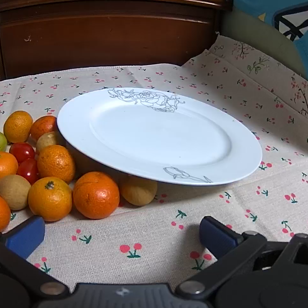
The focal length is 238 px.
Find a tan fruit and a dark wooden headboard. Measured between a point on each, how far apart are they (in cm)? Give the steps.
Tan fruit: pixel (137, 192), depth ≈ 16.3 cm
Dark wooden headboard: pixel (105, 28), depth ≈ 40.0 cm
Gap in the image plane ≈ 28.0 cm
Depth gap = 40.0 - 16.3 = 23.7 cm
Total distance = √(gap in the image plane² + depth gap²) = √(28.0² + 23.7²) = 36.7 cm
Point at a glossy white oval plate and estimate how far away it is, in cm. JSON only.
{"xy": [157, 137], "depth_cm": 23.0}
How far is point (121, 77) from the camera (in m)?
0.389
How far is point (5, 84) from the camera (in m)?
0.363
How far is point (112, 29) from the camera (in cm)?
40.2
